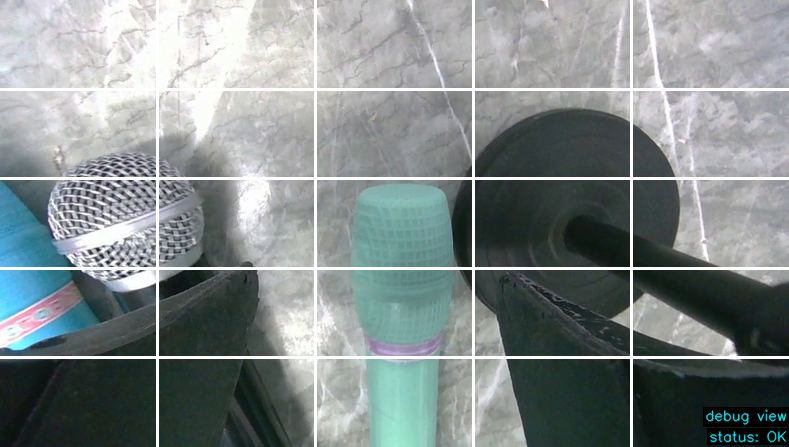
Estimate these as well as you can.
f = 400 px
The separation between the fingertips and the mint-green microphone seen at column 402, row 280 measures 1.3cm.
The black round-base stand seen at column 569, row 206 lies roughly 9.3cm from the fingertips.
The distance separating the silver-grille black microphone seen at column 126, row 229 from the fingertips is 9.1cm.
